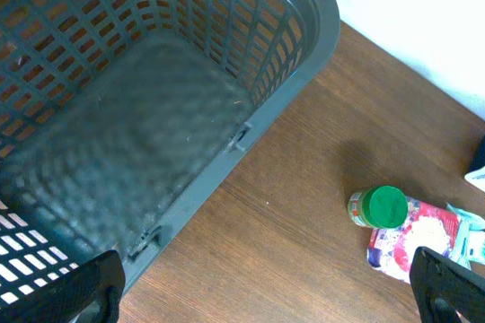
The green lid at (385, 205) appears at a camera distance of 449mm.
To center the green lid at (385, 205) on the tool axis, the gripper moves 179mm right and 185mm down.
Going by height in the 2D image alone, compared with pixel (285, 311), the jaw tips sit higher.
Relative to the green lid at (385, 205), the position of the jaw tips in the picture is lower.
